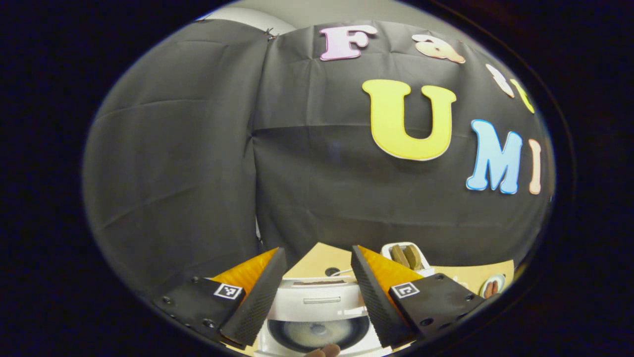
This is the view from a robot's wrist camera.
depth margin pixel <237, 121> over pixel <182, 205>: 17.2 cm
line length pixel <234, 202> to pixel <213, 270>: 44.0 cm
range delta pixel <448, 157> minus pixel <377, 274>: 33.0 cm
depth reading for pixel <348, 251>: 62.5 cm
